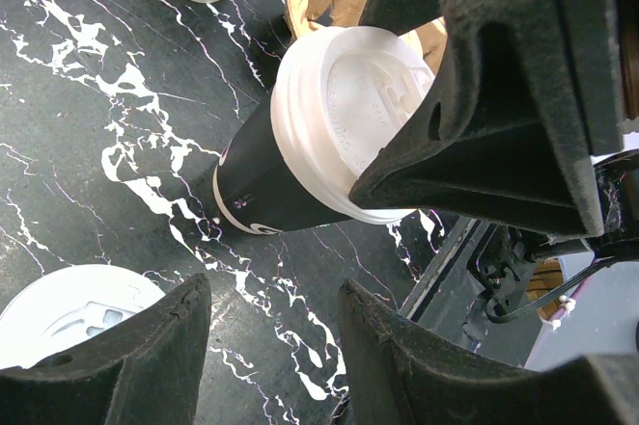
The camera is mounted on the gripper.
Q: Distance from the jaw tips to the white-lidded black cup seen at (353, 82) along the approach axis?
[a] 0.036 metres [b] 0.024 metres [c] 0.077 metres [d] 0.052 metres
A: [c] 0.077 metres
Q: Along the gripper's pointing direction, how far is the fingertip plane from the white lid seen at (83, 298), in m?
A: 0.019 metres
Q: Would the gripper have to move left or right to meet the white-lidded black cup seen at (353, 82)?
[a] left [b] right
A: [b] right
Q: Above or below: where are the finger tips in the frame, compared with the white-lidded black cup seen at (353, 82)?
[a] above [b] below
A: [b] below
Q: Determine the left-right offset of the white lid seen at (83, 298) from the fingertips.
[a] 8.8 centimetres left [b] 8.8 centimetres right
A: [a] 8.8 centimetres left
